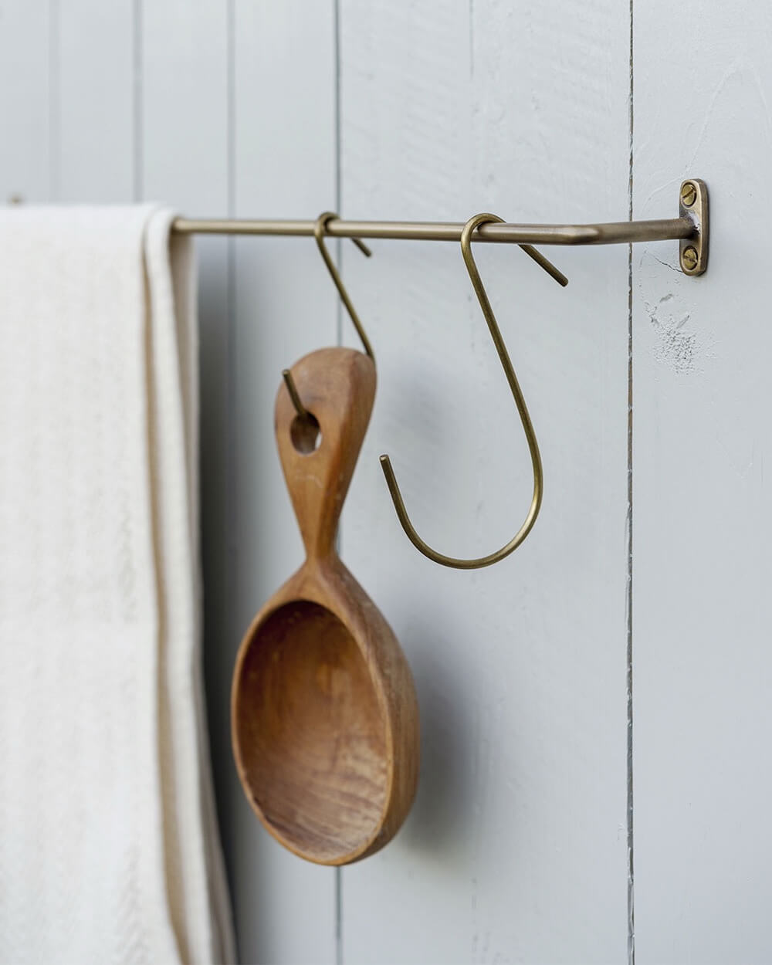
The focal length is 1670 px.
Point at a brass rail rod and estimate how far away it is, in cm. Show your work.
Position in the image: (455, 228)
Opposite edges: (173, 225), (698, 232)
Apparent size = sqrt((698 - 173)**2 + (232 - 225)**2) = 525 px
Actual size ~ 17.1 cm
Distance = focal length * actual size / apparent size = 1670 * 17.1 / 525 = 54.4 cm
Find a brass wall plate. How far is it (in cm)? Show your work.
Position in the image: (699, 222)
Opposite edges: (694, 177), (694, 274)
Apparent size = 274 - 177 = 97 px
Actual size ~ 3.1 cm
Distance = focal length * actual size / apparent size = 1670 * 3.1 / 97 = 53.4 cm
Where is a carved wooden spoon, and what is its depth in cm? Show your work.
Position in the image: (323, 649)
Opposite edges: (323, 348), (327, 861)
Apparent size = sqrt((327 - 323)**2 + (861 - 348)**2) = 513 px
Actual size ~ 18.8 cm
Distance = focal length * actual size / apparent size = 1670 * 18.8 / 513 = 61.2 cm
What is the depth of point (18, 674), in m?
0.68
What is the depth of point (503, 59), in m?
0.60
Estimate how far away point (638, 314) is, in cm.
56.4
